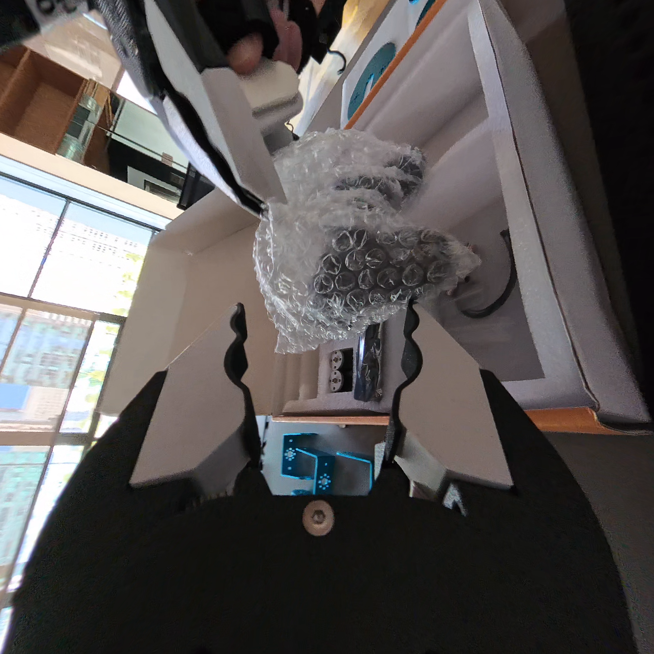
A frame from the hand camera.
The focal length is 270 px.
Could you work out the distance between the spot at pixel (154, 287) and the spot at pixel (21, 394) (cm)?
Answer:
322.6 cm
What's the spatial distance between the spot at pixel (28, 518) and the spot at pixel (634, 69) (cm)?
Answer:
397.3 cm
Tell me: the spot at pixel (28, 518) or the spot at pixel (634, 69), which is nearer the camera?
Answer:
the spot at pixel (634, 69)
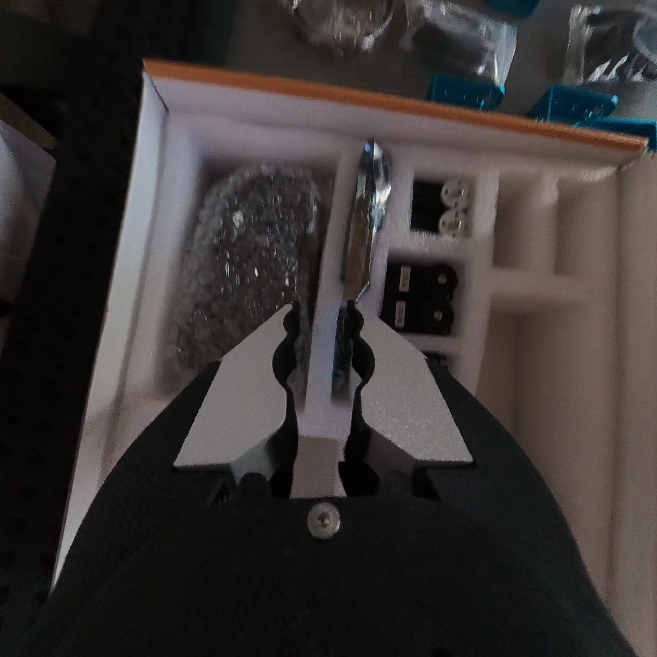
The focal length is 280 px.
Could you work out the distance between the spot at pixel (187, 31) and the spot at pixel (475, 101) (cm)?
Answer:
24.3 cm
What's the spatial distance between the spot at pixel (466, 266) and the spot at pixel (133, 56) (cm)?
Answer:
29.7 cm
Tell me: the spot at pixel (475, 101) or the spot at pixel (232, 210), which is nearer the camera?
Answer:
the spot at pixel (232, 210)
